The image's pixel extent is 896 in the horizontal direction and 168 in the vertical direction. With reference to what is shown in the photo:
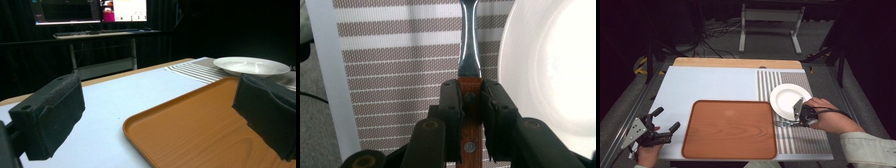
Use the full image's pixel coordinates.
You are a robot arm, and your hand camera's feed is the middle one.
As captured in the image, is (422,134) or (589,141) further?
(589,141)

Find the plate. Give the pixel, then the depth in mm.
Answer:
(572, 57), 178 mm

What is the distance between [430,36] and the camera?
0.549ft

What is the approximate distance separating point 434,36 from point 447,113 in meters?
0.107

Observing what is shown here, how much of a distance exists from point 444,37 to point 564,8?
0.352 feet

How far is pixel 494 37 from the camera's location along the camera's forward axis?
17.2 centimetres

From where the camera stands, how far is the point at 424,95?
0.182 metres

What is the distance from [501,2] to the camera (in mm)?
165

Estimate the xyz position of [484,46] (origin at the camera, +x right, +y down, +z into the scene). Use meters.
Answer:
(0.034, -0.035, 0.173)

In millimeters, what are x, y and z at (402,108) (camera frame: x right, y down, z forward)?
(-44, 23, 184)

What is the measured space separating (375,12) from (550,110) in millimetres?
182

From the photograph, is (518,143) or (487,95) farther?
(487,95)

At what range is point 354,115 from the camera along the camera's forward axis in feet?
0.602

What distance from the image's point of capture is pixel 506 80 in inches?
5.84

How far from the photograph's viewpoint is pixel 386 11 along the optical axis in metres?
0.158

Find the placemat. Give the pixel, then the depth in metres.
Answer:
[399,66], 0.173 metres

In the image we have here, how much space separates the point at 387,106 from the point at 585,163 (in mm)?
161

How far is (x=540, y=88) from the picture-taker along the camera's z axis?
0.174 meters

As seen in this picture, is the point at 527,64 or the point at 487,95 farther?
the point at 527,64
